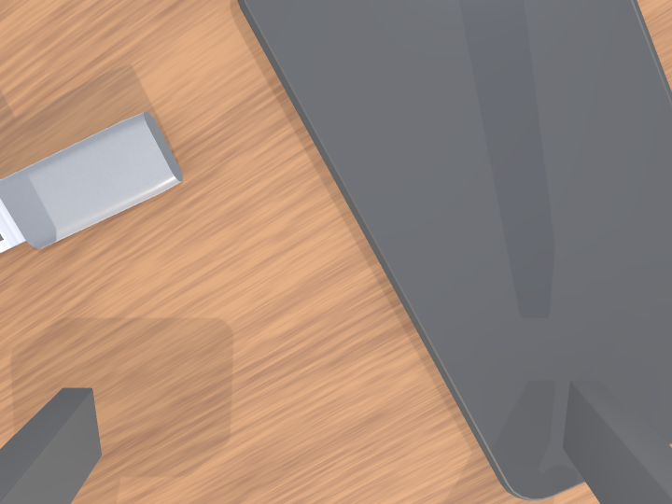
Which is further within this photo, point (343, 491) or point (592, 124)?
point (343, 491)

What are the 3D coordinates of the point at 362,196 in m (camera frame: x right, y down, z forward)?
(0.006, -0.013, 0.128)

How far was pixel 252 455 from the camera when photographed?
0.155 m

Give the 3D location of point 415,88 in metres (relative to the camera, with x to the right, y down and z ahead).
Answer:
(0.018, -0.036, 0.122)

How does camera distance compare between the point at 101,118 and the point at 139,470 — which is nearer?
the point at 101,118

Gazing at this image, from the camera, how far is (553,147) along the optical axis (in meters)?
0.125

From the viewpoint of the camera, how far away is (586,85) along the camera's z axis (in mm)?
121

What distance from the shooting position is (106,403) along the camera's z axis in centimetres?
15.1

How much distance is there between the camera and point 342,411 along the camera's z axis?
15.1 cm

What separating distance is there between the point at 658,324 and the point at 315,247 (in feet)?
0.282

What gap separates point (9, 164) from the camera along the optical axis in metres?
0.135

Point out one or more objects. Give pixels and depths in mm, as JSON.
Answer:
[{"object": "phone", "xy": [502, 196], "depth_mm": 128}, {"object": "USB stick", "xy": [86, 183], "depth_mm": 128}]

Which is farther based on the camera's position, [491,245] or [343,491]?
[343,491]

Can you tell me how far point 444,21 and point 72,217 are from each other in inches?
3.75

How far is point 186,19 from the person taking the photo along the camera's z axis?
0.126 m

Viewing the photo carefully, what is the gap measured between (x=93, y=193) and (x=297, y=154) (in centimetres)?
4.8

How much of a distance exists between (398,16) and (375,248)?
0.051 meters

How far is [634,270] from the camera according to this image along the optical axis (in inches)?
5.20
